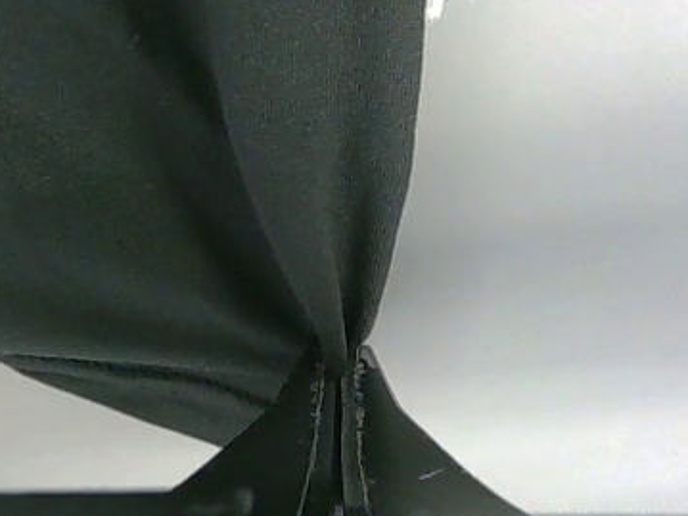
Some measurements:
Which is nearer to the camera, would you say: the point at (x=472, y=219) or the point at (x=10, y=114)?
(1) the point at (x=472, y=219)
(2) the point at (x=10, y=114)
(2) the point at (x=10, y=114)
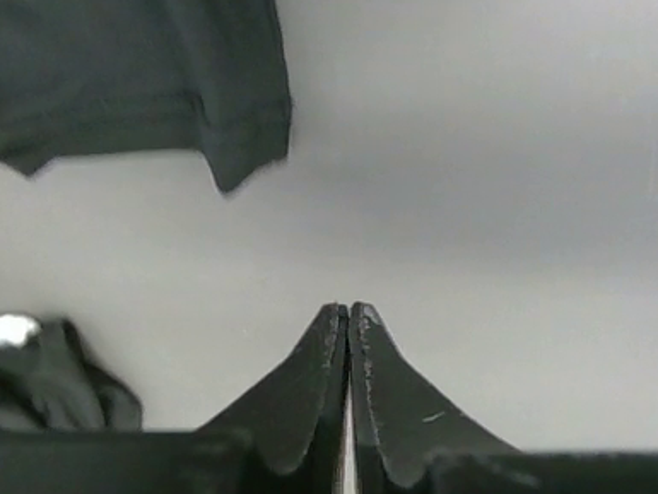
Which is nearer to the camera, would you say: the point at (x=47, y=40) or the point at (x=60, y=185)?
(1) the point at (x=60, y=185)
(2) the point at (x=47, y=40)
(2) the point at (x=47, y=40)
